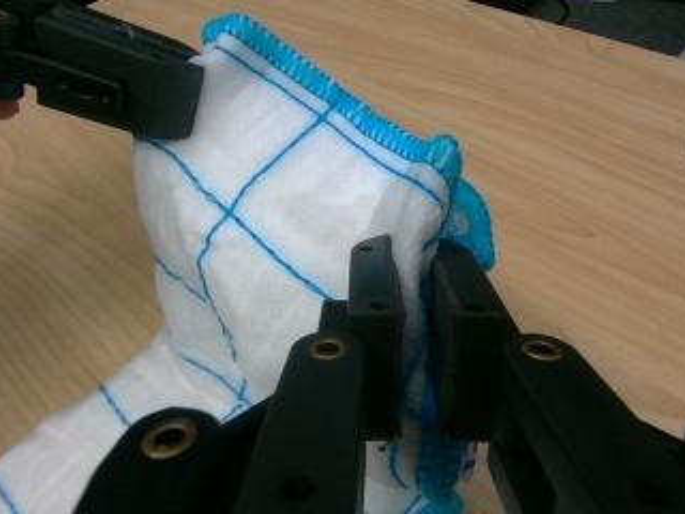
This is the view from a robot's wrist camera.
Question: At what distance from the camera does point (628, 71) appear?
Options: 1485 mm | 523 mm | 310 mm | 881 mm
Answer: 310 mm

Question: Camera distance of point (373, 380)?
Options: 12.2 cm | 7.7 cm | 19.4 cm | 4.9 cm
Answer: 7.7 cm

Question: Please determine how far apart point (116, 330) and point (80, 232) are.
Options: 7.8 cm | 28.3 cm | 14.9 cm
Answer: 7.8 cm

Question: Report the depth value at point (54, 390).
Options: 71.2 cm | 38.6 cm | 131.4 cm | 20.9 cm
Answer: 20.9 cm

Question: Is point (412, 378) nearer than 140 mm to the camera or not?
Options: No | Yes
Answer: Yes

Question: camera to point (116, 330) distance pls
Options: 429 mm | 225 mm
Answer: 225 mm

